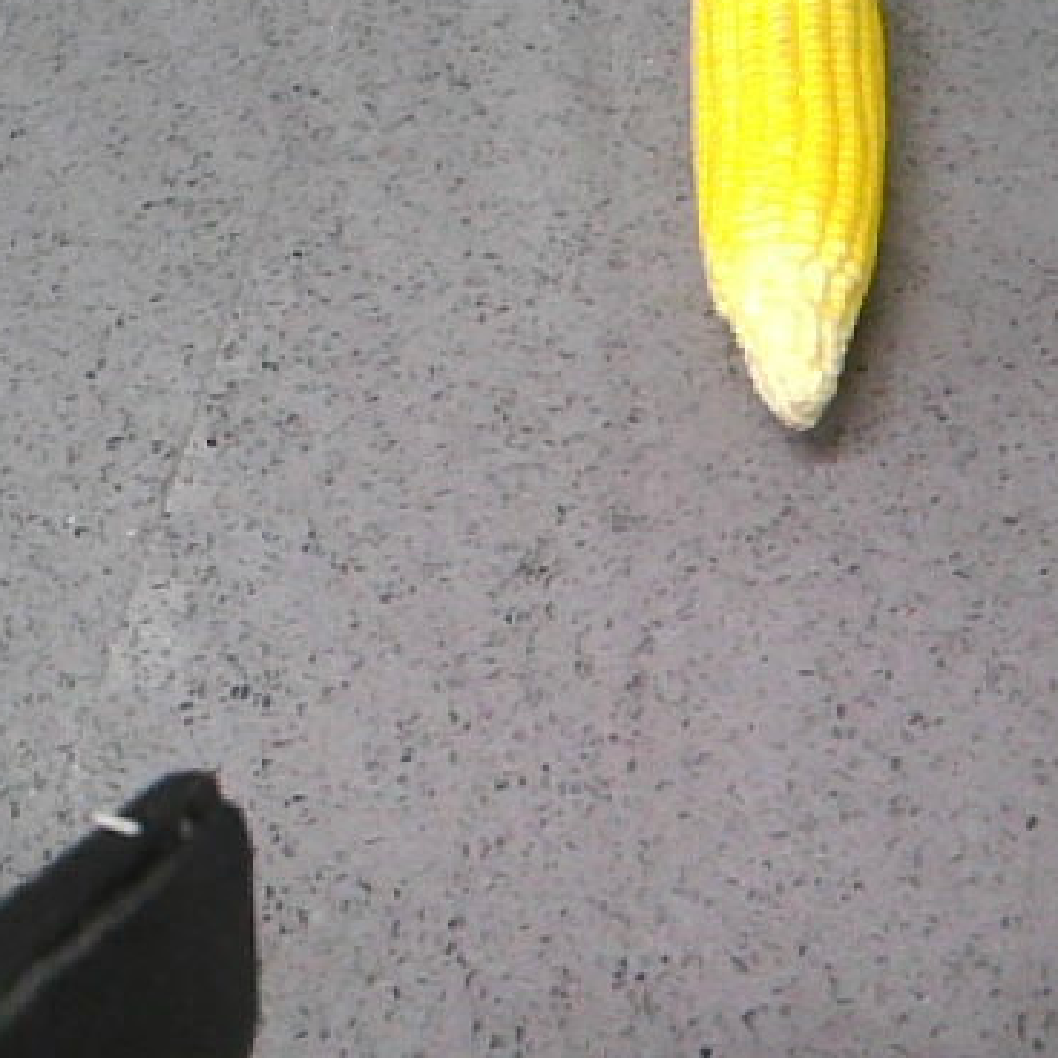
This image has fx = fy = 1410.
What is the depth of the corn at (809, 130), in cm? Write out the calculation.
Actual span ≈ 4.5 cm
Edges: (694, 130), (884, 130)
Span in pixels = 884 - 694 = 190 px
Distance = focal length × actual span / span in pixels = 1410 × 4.5 / 190 = 33.4 cm
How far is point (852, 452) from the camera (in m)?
0.320
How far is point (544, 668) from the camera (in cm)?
29.0
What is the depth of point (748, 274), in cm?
30.8
